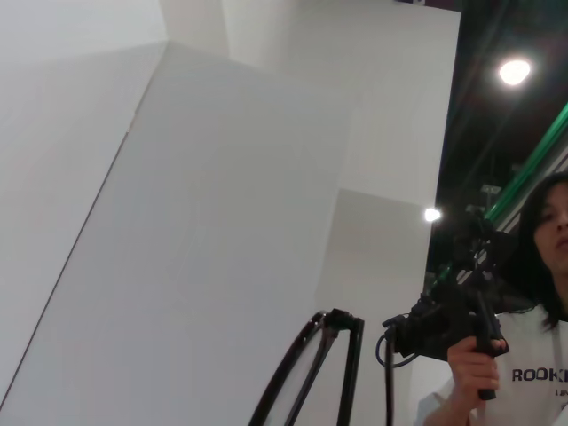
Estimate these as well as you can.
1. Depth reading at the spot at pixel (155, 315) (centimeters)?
81 cm
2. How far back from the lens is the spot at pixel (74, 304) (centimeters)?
81 cm
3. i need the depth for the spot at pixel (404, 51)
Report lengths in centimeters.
234 cm
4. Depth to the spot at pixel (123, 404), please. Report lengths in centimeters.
75 cm
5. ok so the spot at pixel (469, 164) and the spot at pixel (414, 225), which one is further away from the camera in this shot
the spot at pixel (469, 164)
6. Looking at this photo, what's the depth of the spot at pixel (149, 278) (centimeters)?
84 cm
